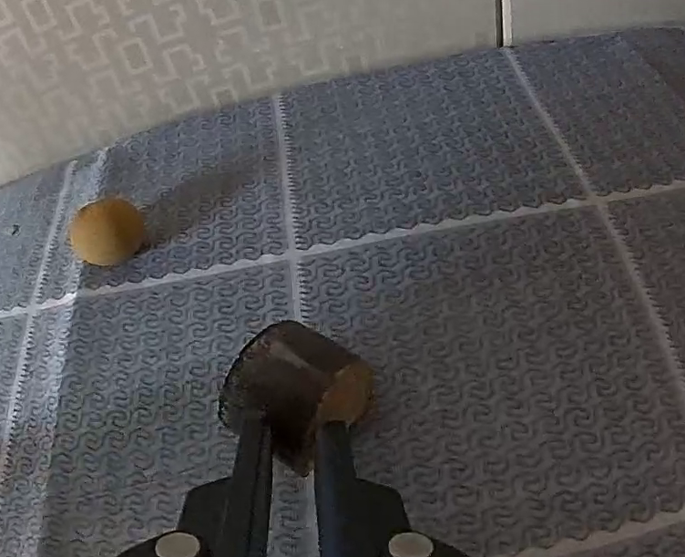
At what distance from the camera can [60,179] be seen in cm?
24.4

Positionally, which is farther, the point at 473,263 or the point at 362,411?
the point at 473,263

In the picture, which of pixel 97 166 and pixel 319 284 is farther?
pixel 97 166

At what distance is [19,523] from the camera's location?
5.58 inches

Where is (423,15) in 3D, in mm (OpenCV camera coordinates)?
(39, -119, 235)

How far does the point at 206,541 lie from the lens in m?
0.077

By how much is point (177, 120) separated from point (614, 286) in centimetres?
20.0

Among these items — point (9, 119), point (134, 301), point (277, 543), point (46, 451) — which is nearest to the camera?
point (277, 543)

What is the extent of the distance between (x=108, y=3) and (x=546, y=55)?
19.7 centimetres

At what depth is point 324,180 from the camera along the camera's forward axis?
0.208 m

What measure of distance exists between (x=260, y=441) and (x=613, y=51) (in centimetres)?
23.9

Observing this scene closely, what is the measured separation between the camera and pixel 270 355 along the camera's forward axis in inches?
5.10

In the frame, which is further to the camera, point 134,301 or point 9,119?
point 9,119

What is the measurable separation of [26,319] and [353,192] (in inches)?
5.33

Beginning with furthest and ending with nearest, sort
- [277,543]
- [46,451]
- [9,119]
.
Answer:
[9,119]
[46,451]
[277,543]

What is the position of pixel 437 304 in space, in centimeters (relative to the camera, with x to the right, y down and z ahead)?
(2.9, 0.8, 16.7)

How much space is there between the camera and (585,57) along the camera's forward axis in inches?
9.08

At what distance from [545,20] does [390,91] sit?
9.1cm

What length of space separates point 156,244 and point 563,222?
14.7cm

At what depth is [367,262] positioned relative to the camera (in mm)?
181

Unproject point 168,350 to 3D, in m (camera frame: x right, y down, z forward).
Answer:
(-0.056, 0.023, 0.173)

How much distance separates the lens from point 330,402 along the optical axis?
124mm

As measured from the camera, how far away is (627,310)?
0.153 m
